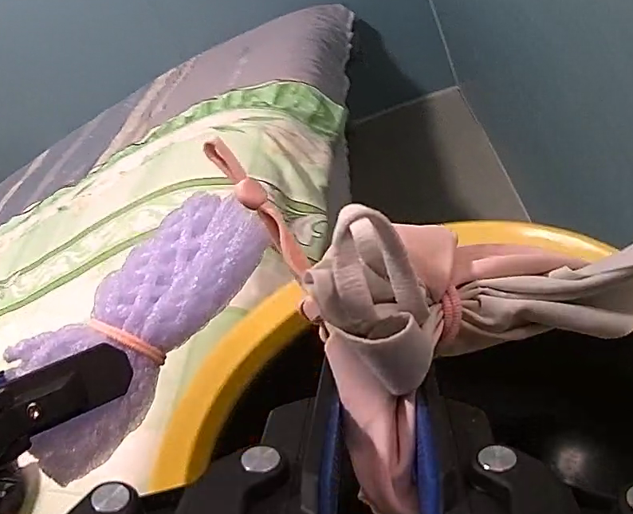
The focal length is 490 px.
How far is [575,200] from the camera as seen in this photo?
580 millimetres

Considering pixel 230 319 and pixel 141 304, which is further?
pixel 230 319

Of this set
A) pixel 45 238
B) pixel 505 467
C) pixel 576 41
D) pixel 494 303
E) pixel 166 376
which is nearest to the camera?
pixel 505 467

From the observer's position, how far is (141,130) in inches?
44.18

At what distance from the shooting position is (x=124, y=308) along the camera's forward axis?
0.167 metres

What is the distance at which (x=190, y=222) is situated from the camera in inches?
6.65

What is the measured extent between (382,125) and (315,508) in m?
1.653

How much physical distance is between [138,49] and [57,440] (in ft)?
5.734

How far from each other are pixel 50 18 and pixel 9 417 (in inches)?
75.07

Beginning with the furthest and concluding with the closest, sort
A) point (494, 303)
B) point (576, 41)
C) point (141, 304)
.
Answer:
1. point (576, 41)
2. point (141, 304)
3. point (494, 303)

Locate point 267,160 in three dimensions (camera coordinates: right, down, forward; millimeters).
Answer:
(-59, -113, 573)

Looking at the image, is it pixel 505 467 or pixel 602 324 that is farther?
pixel 602 324

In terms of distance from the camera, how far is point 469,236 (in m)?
0.267

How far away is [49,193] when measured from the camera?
1156mm

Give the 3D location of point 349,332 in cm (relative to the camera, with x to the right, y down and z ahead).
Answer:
(0.7, 1.6, 10.4)

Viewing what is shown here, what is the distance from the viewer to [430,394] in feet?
0.324

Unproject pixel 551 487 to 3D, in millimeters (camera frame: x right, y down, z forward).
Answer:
(38, 39, 68)

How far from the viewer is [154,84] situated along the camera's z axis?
5.114 ft

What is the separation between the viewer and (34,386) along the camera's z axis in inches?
4.98

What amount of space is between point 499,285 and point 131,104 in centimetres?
160.2

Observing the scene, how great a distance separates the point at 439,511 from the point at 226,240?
11.5cm

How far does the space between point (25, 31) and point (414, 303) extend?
6.680 feet

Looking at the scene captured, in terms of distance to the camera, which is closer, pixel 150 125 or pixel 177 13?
pixel 150 125
